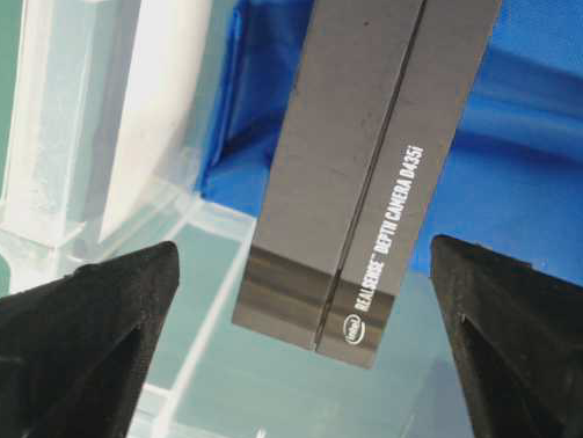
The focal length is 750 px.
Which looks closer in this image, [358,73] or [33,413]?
[33,413]

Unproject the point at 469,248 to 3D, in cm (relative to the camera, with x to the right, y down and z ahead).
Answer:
(3.3, 0.5, 13.9)

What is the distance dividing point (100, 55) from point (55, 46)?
0.012 meters

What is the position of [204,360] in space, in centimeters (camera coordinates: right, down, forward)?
(-3.3, 5.3, 28.0)

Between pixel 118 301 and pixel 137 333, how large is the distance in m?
0.014

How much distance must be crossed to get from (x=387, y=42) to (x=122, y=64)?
77mm

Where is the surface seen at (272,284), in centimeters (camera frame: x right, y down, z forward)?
(-0.7, 2.3, 25.9)

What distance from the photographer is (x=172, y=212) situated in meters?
0.314

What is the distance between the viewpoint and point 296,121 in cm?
23.5

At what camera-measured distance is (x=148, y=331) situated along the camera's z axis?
0.481 ft

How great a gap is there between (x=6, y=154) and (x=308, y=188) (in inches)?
7.42

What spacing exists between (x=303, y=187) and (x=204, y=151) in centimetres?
9.4

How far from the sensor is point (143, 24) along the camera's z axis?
219 mm

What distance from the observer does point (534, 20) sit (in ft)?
0.952

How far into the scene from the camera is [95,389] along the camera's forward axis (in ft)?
0.409

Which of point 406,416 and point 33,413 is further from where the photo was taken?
point 406,416

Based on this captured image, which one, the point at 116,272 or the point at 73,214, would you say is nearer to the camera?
the point at 116,272

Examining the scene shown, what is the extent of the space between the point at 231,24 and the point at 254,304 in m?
0.109

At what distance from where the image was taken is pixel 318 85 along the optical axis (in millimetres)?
229

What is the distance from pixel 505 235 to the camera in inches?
12.97

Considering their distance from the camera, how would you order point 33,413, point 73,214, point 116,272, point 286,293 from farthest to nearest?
point 286,293
point 73,214
point 116,272
point 33,413

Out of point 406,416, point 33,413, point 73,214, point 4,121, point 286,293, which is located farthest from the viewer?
point 4,121

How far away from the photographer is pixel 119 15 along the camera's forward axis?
0.656 ft
